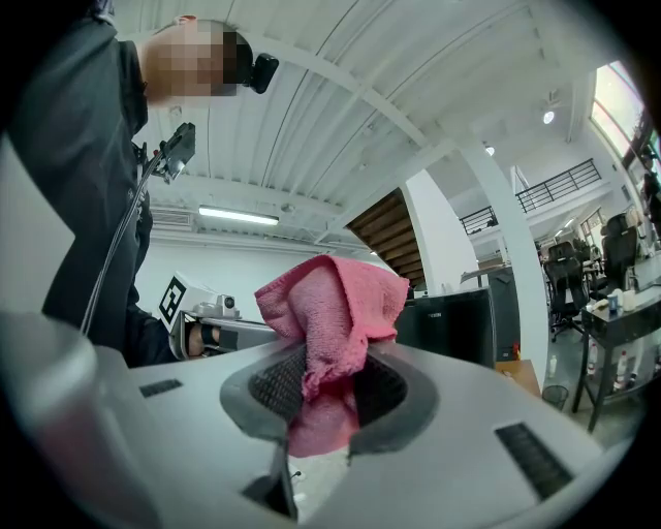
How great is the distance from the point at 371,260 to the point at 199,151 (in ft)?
15.817

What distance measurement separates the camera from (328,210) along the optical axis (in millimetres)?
2635

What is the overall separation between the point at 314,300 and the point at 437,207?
3.234 meters

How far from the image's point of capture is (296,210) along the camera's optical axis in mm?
2731

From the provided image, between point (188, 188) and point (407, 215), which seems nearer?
point (188, 188)

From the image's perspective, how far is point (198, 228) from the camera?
274.3 centimetres

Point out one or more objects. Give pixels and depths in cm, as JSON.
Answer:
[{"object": "fridge", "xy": [461, 315], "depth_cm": 45.7}, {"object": "cloth", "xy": [331, 310], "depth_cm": 9.5}]

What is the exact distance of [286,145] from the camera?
149.0 cm

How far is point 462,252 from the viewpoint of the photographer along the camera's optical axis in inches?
105.67

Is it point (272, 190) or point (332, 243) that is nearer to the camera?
point (272, 190)

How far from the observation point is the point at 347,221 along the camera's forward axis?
2.844 metres

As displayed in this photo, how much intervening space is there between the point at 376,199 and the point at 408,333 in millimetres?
2078

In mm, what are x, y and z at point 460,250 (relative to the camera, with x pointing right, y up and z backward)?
(2711, 226, -2621)

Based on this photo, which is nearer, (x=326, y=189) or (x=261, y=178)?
(x=261, y=178)

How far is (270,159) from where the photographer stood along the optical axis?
1.638 meters

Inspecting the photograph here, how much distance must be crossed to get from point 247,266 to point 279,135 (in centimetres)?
263.8

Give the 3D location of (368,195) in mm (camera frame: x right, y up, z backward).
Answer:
(597, 961, -2139)

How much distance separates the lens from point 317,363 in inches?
3.37
